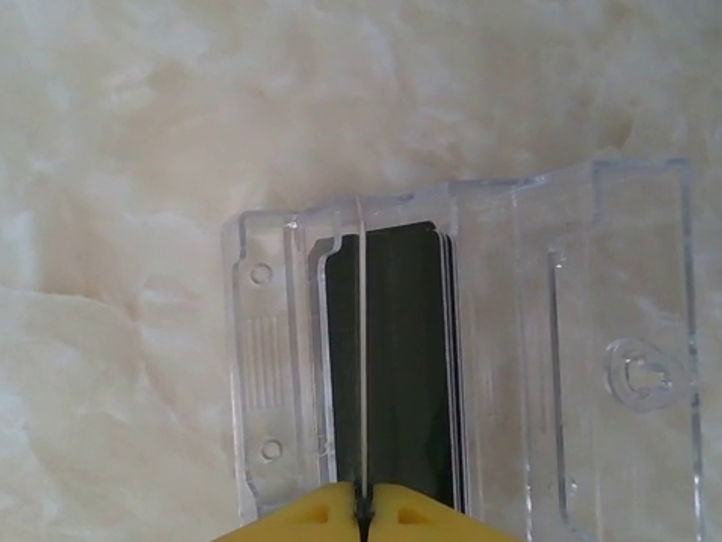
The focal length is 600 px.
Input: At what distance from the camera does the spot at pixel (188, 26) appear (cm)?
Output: 20.5
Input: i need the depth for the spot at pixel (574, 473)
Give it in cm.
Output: 23.2
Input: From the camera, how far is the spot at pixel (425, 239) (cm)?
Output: 14.2
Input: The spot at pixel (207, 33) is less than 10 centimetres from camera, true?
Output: no
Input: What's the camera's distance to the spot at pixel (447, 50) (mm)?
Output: 225
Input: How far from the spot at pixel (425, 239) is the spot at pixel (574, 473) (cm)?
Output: 14.4
